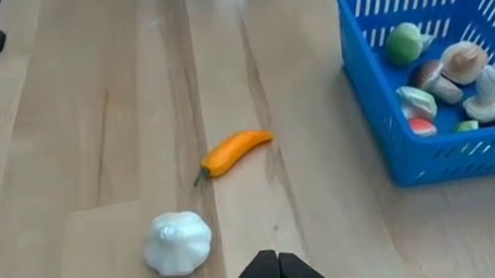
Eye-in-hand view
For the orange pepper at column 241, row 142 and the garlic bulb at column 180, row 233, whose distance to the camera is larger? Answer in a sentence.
Between the orange pepper at column 241, row 142 and the garlic bulb at column 180, row 233, the more distant from the lens is the orange pepper.

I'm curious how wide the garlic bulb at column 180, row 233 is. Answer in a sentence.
A grasp on the garlic bulb at column 180, row 233 requires a jaw opening of about 0.03 metres.

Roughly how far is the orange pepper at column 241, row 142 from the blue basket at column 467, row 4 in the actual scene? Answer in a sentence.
The orange pepper at column 241, row 142 and the blue basket at column 467, row 4 are 0.19 metres apart.

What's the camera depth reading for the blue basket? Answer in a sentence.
The z-distance from the camera to the blue basket is 0.29 metres.

